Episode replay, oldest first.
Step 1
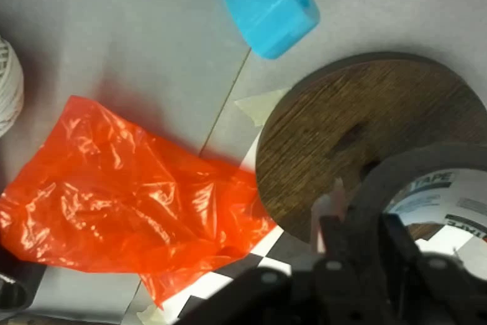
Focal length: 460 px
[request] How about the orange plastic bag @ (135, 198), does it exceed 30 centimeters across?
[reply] No.
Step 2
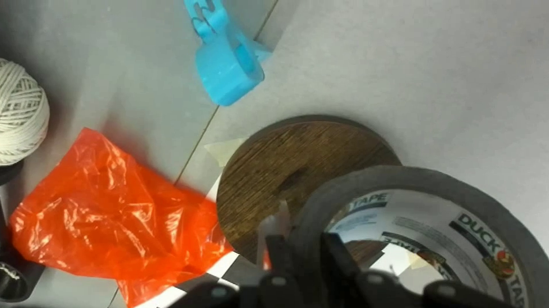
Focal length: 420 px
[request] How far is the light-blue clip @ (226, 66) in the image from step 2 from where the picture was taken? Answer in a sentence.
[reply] The light-blue clip @ (226, 66) in the image from step 2 has a depth from the camera of 21.5 centimeters.
